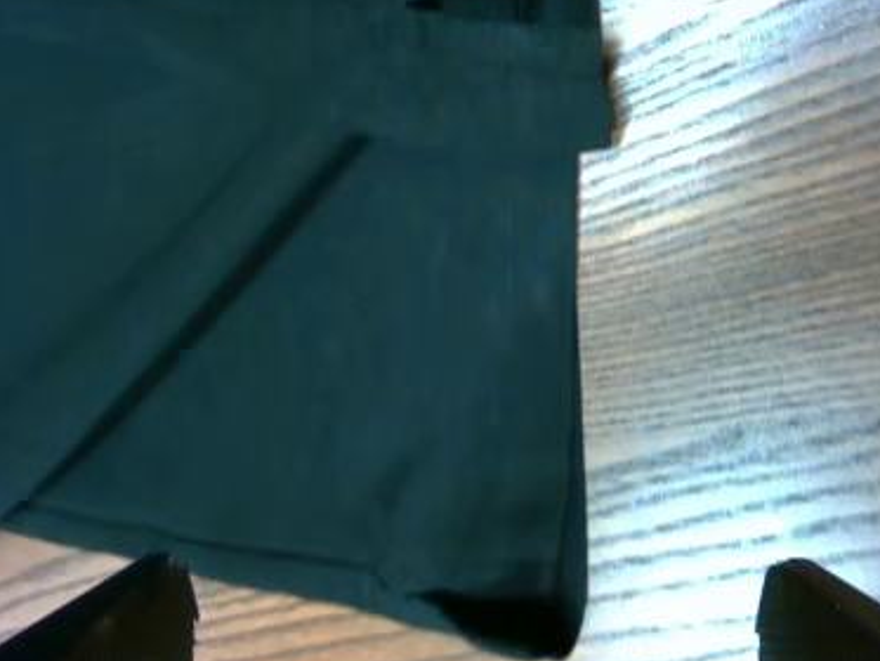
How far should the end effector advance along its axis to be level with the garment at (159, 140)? 13.7 cm
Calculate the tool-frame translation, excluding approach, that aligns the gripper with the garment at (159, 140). Left: 8.7 cm, up: 2.9 cm
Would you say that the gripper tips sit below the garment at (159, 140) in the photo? Yes
